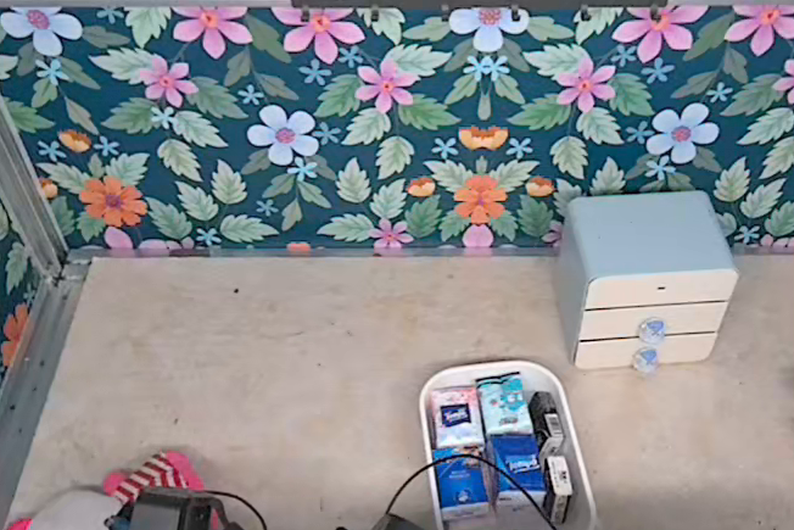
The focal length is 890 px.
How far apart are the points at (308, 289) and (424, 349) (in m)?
0.185
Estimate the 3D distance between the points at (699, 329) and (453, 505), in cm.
36.9
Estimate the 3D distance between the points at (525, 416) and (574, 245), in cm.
20.9
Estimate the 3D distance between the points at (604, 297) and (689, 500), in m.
0.250
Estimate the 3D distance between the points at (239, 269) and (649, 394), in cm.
57.4
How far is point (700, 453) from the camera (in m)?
1.041
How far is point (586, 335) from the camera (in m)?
1.048
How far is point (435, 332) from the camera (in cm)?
114.9
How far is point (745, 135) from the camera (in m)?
1.123
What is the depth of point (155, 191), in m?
1.189
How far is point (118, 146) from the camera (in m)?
1.127
